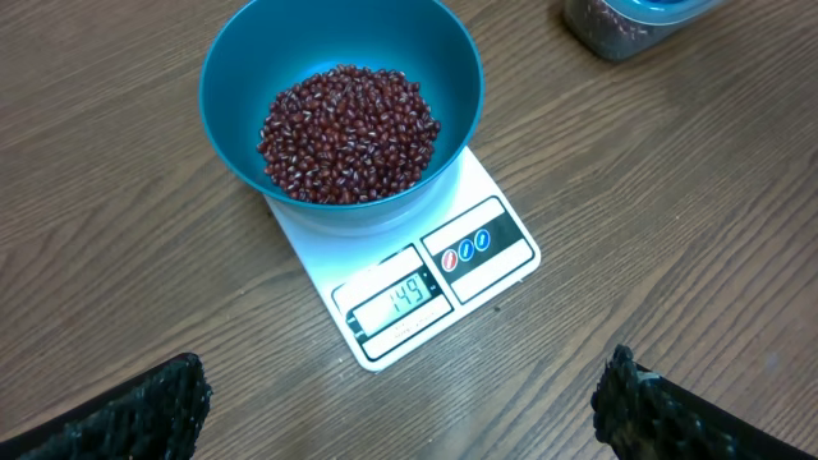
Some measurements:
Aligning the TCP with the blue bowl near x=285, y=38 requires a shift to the left.
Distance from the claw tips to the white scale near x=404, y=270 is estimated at 19.8cm.
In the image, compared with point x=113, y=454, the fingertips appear higher.
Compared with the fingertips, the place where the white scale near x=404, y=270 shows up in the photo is higher.
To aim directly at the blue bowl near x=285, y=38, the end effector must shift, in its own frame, up.
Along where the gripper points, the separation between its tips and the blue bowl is 24.8cm.
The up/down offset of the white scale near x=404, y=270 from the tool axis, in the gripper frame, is 8.2cm down.
